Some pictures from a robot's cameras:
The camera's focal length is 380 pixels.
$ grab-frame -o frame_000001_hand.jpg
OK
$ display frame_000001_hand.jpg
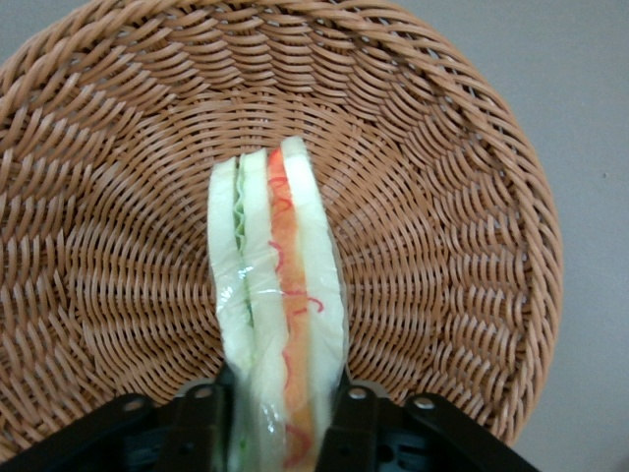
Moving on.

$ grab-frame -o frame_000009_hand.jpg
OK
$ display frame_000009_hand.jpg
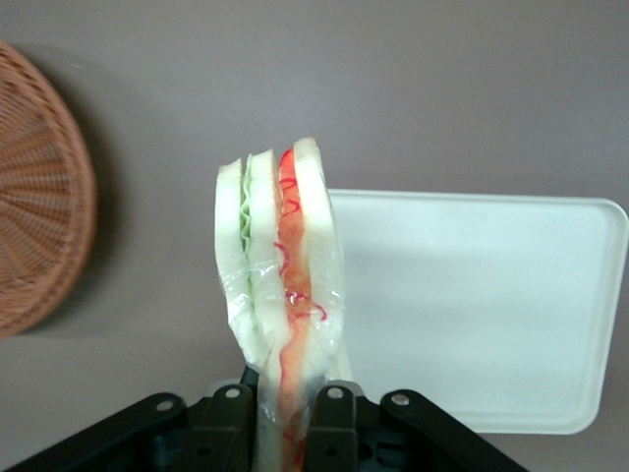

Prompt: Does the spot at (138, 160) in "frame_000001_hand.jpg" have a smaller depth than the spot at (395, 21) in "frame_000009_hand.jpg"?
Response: yes

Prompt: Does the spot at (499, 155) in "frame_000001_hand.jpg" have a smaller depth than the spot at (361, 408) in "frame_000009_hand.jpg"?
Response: no

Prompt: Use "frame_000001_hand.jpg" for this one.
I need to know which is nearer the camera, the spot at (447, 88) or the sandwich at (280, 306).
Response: sandwich at (280, 306)

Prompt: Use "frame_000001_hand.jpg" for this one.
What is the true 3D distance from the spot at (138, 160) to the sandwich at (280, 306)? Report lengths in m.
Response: 0.126

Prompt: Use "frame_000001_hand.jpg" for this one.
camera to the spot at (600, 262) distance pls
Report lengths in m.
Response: 0.238

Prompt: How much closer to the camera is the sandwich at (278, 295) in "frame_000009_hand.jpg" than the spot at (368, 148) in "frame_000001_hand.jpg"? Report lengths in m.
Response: 0.070

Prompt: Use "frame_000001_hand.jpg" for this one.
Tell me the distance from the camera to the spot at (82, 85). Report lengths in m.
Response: 0.171

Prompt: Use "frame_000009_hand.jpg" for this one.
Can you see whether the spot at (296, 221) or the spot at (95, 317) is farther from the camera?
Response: spot at (95, 317)

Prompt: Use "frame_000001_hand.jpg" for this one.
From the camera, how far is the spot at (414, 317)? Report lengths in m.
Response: 0.221

